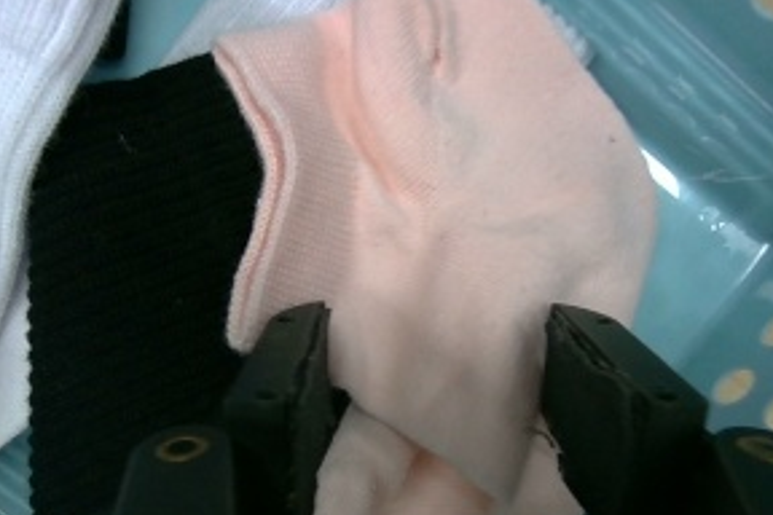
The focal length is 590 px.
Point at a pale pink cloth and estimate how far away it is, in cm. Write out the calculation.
Position in the image: (454, 213)
Edge pixels: (233, 307), (640, 288)
Size in the image = sqrt((640 - 233)**2 + (307 - 288)**2) = 407 px
Real size ~ 7.3 cm
Distance from the camera = focal length * real size / size in the image = 590 * 7.3 / 407 = 10.6 cm
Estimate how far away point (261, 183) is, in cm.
11.0
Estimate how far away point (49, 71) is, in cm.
9.1
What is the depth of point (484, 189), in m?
0.095
